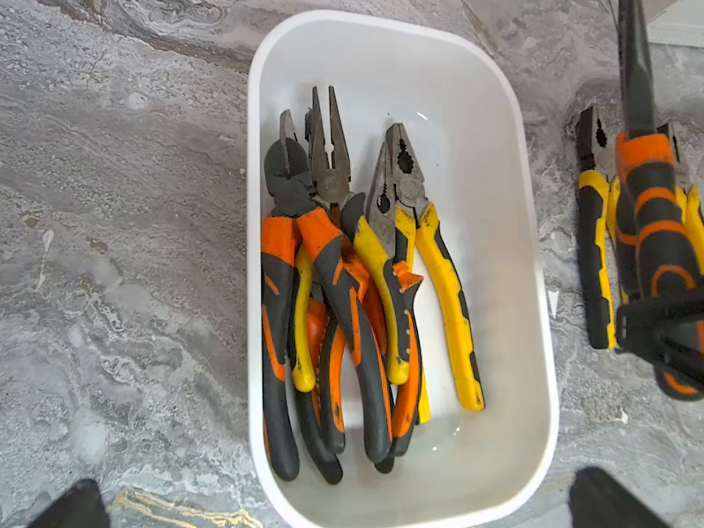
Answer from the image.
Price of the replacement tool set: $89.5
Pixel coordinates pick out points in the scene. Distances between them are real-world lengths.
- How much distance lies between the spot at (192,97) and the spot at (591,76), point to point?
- Approximately 32.4 centimeters
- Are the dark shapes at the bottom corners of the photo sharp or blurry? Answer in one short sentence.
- The dark shapes at the bottom corners are blurry.
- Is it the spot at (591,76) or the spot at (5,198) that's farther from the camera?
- The spot at (591,76)
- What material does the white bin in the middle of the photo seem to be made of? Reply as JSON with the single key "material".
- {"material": "plastic"}
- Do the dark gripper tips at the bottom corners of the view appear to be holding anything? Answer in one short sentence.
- No, they don't appear to be holding anything.
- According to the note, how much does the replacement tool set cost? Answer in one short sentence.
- The replacement tool set costs $89.5.
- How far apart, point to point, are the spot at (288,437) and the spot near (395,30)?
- Approximately 20.8 centimeters
